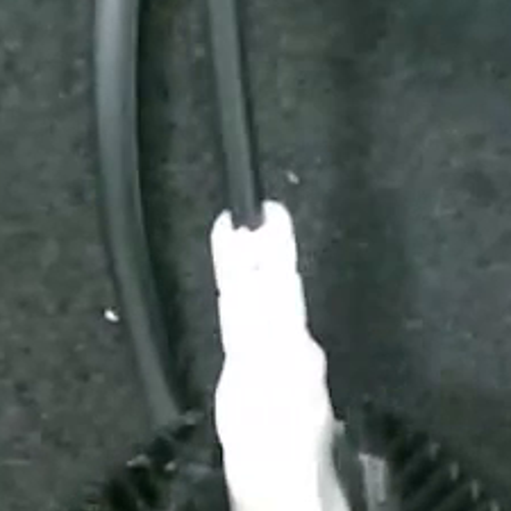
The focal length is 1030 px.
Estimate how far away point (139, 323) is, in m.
0.128
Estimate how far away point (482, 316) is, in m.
0.130
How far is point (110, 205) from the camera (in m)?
0.121
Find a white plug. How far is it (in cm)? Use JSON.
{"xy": [271, 328], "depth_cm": 11.5}
